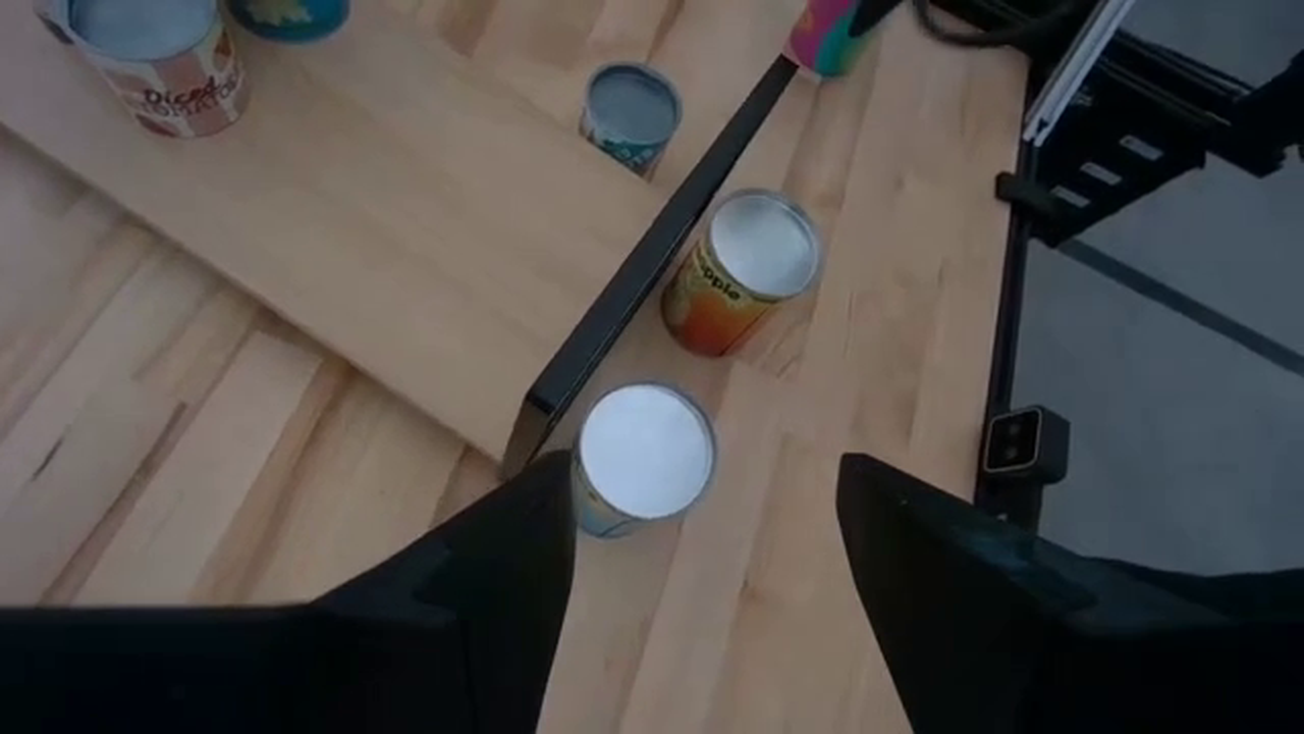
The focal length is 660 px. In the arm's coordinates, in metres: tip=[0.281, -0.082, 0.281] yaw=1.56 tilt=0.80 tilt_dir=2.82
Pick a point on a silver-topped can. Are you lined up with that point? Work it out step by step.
Silver-topped can: pixel (644, 445)
Going straight down, the gripper lands at: (521, 603)
Error right in the picture ~ 0.041 m
Error up in the picture ~ 0.066 m
Picture right, in the arm's axes = (cos(yaw), sin(yaw)) = (cos(1.56), sin(1.56)) = (0.011, 1.000)
Picture up, in the arm's axes = (-sin(yaw), cos(yaw)) = (-1.000, 0.011)
Move = error right * picture right + error up * picture up = 0.041 * (0.011, 1.000) + 0.066 * (-1.000, 0.011) = (-0.066, 0.042) m
Target = tip + move = (0.281, -0.082) + (-0.066, 0.042) = (0.215, -0.040) m
Length of the move = sqrt((-0.066)**2 + 0.042**2) = 0.078 m
Lined up (within 0.02 m)? 0.078 >= 0.02, so no
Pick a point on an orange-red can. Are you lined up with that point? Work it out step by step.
Orange-red can: pixel (748, 268)
Going straight down, the gripper lands at: (521, 603)
Error right in the picture ~ 0.097 m
Error up in the picture ~ 0.169 m
Picture right, in the arm's axes = (cos(yaw), sin(yaw)) = (cos(1.56), sin(1.56)) = (0.011, 1.000)
Picture up, in the arm's axes = (-sin(yaw), cos(yaw)) = (-1.000, 0.011)
Move = error right * picture right + error up * picture up = 0.097 * (0.011, 1.000) + 0.169 * (-1.000, 0.011) = (-0.168, 0.099) m
Target = tip + move = (0.281, -0.082) + (-0.168, 0.099) = (0.113, 0.017) m
Length of the move = sqrt((-0.168)**2 + 0.099**2) = 0.195 m
Lined up (within 0.02 m)? 0.195 >= 0.02, so no
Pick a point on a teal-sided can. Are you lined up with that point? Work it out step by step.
Teal-sided can: pixel (632, 113)
Going straight down, the gripper lands at: (521, 603)
Error right in the picture ~ 0.041 m
Error up in the picture ~ 0.299 m
Picture right, in the arm's axes = (cos(yaw), sin(yaw)) = (cos(1.56), sin(1.56)) = (0.011, 1.000)
Picture up, in the arm's axes = (-sin(yaw), cos(yaw)) = (-1.000, 0.011)
Move = error right * picture right + error up * picture up = 0.041 * (0.011, 1.000) + 0.299 * (-1.000, 0.011) = (-0.299, 0.044) m
Target = tip + move = (0.281, -0.082) + (-0.299, 0.044) = (-0.018, -0.038) m
Length of the move = sqrt((-0.299)**2 + 0.044**2) = 0.302 m
Lined up (within 0.02 m)? 0.302 >= 0.02, so no
